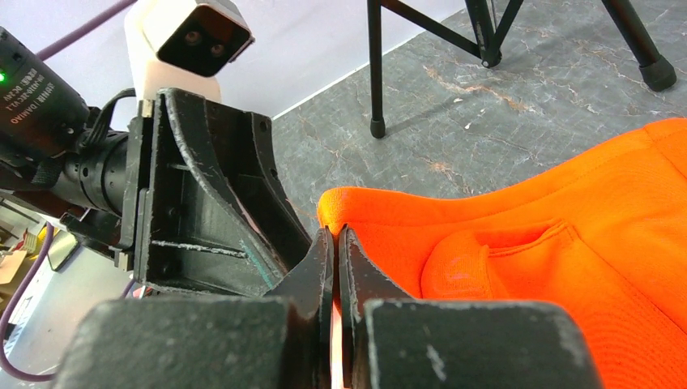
farther from camera (the point at x=297, y=83 vs the point at x=139, y=339): The point at x=297, y=83.
more distant of the point at x=650, y=68 / the point at x=164, y=115: The point at x=650, y=68.
3D dist the point at x=650, y=68 to the point at x=139, y=339: 37.8 cm.
distance to the point at x=96, y=170 minus distance to the point at x=538, y=343: 16.9 cm.
camera-to-point at x=172, y=41 distance: 18.0 cm.
